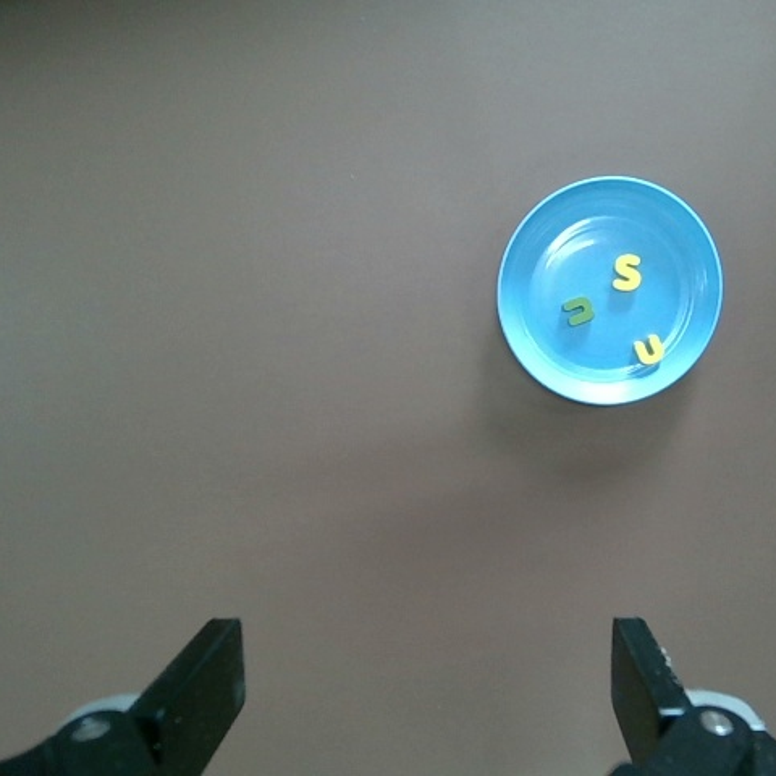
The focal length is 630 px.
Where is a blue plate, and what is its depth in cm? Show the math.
Pixel: (610, 267)
Edges: (610, 178), (610, 403)
Size in the image = 403 - 178 = 225 px
Actual size ≈ 19.5 cm
Distance = focal length * actual size / size in the image = 630 * 19.5 / 225 = 54.6 cm
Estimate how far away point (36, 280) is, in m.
0.565
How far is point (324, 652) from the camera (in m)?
0.624
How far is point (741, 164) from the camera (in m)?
0.552
